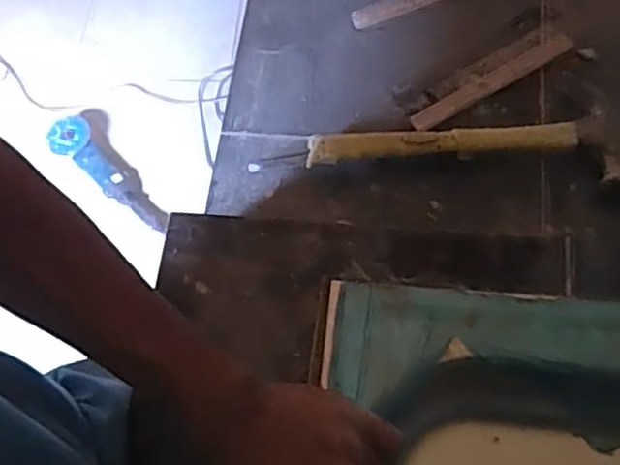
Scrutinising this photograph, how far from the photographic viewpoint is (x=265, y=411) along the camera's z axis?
0.400 meters

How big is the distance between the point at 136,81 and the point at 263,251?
52.04 inches

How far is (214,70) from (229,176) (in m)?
1.110

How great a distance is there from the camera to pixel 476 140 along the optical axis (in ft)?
1.891

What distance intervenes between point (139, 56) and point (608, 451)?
1.518m

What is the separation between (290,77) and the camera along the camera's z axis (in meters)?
0.651

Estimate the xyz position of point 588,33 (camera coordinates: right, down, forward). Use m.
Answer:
(0.269, -0.193, 0.630)

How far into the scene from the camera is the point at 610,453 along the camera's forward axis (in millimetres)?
512

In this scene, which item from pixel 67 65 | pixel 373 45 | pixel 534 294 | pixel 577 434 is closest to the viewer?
pixel 534 294

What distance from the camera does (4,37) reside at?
184.9 centimetres

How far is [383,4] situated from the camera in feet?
2.176

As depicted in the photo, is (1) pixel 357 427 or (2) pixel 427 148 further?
(2) pixel 427 148

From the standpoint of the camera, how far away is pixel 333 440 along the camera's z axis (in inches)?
15.27

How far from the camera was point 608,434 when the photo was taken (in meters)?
0.506

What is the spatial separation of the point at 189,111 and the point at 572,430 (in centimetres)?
134.0

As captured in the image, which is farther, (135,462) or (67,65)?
(67,65)

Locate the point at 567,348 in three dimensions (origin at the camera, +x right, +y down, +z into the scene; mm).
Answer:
(175, 79, 444)

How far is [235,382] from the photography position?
0.395m

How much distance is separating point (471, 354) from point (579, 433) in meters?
0.136

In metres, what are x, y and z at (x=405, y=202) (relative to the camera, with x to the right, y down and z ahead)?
(0.086, -0.027, 0.586)

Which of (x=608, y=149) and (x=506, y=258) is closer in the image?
(x=506, y=258)

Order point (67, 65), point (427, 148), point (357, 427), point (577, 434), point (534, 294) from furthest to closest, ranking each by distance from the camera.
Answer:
point (67, 65) → point (427, 148) → point (577, 434) → point (534, 294) → point (357, 427)

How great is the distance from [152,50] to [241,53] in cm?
113.1
